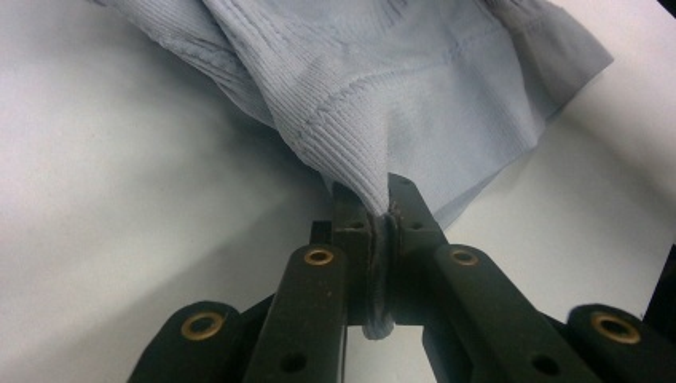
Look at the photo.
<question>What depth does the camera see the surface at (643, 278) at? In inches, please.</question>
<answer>roughly 7.3 inches</answer>
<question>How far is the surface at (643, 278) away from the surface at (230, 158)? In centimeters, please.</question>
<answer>roughly 22.0 centimeters</answer>
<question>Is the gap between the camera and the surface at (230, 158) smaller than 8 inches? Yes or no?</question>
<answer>yes</answer>
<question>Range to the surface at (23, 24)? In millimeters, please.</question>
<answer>roughly 128 millimeters</answer>
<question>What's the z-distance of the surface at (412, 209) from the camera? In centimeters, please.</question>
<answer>roughly 9.2 centimeters</answer>
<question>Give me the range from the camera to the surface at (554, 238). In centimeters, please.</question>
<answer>roughly 17.4 centimeters</answer>
